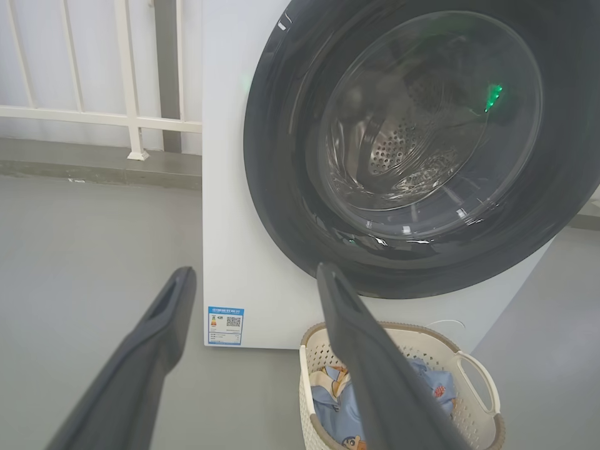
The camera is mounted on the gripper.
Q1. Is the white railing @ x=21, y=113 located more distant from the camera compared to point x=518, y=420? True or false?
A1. True

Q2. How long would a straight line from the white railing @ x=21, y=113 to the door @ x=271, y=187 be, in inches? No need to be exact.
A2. approx 44 inches

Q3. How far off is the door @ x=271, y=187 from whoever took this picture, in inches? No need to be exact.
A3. Close to 15 inches.

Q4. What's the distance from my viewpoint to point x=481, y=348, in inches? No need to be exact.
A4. The depth is 29 inches.

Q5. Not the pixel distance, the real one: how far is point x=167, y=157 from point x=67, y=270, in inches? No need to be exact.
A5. 24 inches

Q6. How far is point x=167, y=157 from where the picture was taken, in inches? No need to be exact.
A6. Depth: 46 inches.

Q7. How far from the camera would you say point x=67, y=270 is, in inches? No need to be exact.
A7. It's roughly 27 inches from the lens.

